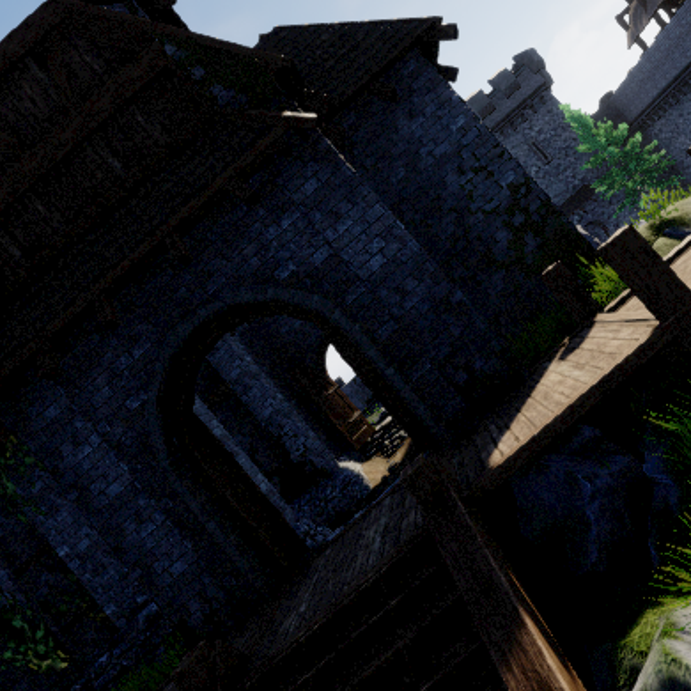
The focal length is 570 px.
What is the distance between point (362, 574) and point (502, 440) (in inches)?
81.3

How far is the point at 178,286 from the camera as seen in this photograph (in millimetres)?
8724

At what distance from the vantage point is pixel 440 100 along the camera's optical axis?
11.0m

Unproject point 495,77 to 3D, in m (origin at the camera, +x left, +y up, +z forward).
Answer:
(-11.30, 20.26, 40.70)

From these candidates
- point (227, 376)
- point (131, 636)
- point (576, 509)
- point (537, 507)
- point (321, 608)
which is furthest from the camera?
point (227, 376)

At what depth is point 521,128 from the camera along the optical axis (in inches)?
1634

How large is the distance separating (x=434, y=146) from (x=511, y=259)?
2731 mm

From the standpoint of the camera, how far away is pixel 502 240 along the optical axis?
35.7 ft

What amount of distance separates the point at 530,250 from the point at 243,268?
223 inches

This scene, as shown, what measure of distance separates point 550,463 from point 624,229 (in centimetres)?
247

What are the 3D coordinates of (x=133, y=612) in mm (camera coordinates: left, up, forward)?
(4108, -5217, 11980)

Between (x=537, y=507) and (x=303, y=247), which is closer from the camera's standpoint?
(x=537, y=507)

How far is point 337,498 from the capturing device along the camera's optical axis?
16.5 meters

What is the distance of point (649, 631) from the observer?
13.0ft

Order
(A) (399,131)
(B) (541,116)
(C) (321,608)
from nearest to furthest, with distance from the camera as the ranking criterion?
(C) (321,608)
(A) (399,131)
(B) (541,116)

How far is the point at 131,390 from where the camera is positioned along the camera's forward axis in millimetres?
8877

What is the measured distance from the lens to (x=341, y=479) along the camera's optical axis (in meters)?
16.7

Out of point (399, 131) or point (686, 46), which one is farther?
point (686, 46)

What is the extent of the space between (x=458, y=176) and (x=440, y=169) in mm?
381

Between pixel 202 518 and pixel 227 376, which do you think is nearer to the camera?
pixel 202 518

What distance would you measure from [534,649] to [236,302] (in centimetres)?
592

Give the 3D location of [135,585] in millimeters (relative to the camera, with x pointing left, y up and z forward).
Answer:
(4081, -4699, 11966)

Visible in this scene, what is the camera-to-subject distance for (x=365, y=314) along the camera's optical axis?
8.32m
